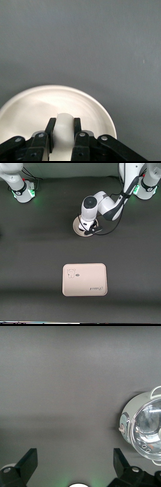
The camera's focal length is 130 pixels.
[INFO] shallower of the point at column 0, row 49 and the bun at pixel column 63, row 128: The bun at pixel column 63, row 128.
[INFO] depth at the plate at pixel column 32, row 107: 21.0 cm.
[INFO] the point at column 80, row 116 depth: 22.2 cm.
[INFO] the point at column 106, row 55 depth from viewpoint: 21.1 cm.
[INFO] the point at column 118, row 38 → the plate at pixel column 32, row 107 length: 17.8 cm.
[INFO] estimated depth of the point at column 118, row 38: 20.7 cm.
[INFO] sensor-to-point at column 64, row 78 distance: 21.2 cm.
